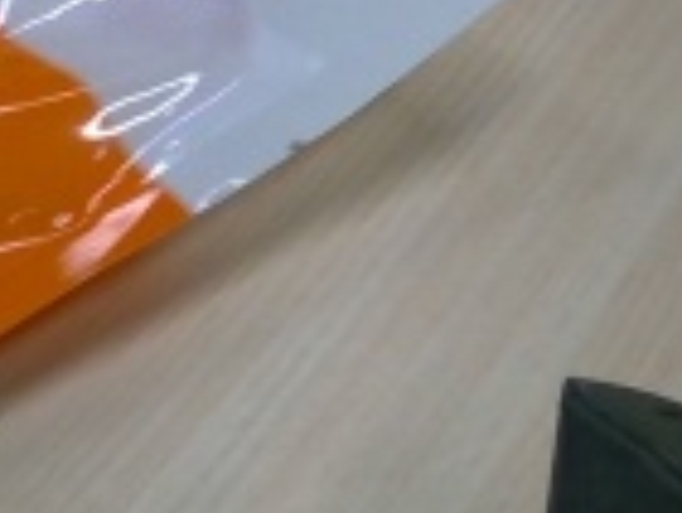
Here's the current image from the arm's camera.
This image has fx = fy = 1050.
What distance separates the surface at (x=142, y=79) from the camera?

about 6.6 in

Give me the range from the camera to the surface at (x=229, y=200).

about 6.8 in

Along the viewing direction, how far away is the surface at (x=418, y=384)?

about 6.0 in

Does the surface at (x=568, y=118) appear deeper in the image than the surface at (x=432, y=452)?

yes

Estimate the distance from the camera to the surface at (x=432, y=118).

about 7.4 in

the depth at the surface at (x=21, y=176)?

about 6.1 in

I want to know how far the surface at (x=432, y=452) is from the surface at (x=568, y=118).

about 2.7 in

